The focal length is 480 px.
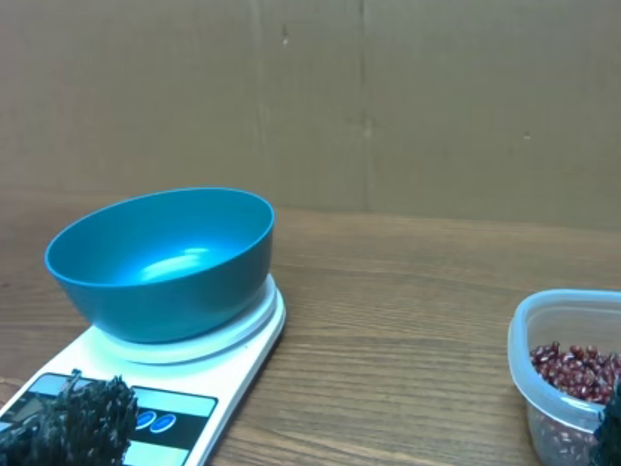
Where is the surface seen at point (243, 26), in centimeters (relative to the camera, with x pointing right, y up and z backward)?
(-8.0, 25.3, -60.1)

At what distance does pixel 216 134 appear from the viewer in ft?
2.234

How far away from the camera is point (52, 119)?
77.4 centimetres

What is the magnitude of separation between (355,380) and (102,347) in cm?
19.5

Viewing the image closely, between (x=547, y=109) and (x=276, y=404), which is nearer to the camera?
(x=276, y=404)

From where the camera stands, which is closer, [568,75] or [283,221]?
[568,75]

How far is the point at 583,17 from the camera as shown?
46.3 centimetres

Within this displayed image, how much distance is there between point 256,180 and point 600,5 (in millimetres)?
464

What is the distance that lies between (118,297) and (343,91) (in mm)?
377

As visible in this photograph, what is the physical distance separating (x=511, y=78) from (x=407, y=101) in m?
0.121

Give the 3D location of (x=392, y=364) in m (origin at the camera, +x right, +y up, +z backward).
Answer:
(0.065, -0.103, -0.376)

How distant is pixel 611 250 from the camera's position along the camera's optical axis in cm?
50.0

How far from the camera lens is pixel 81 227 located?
1.374 ft

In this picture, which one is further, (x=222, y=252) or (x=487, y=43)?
(x=487, y=43)

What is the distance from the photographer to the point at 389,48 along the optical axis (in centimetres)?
54.9

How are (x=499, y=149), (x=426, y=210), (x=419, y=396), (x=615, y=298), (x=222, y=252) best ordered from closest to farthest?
(x=615, y=298) → (x=419, y=396) → (x=222, y=252) → (x=499, y=149) → (x=426, y=210)

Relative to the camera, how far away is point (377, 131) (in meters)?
0.595

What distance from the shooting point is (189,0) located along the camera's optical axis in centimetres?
61.3

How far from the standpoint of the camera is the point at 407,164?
23.59 inches

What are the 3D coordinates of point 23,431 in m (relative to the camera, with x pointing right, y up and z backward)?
(-0.040, -0.028, -0.074)

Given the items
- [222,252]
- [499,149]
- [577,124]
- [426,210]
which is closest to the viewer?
[222,252]

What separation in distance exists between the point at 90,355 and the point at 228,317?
0.110m

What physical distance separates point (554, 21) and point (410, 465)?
0.452m
